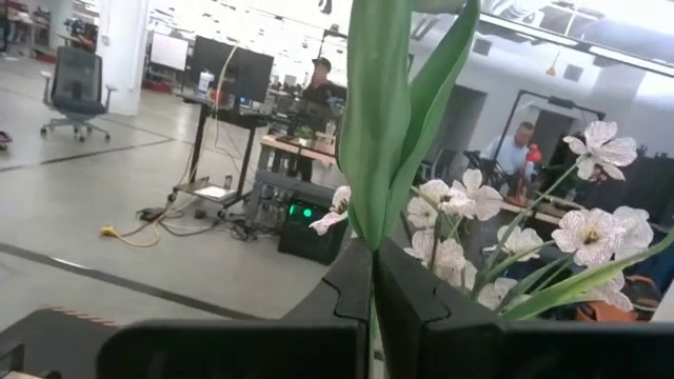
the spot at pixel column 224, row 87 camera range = 9.6 feet
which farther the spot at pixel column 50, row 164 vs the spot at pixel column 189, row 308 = the spot at pixel column 50, row 164
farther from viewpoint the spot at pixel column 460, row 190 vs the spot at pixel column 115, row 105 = the spot at pixel column 115, row 105
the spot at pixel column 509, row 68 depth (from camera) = 11.7 feet
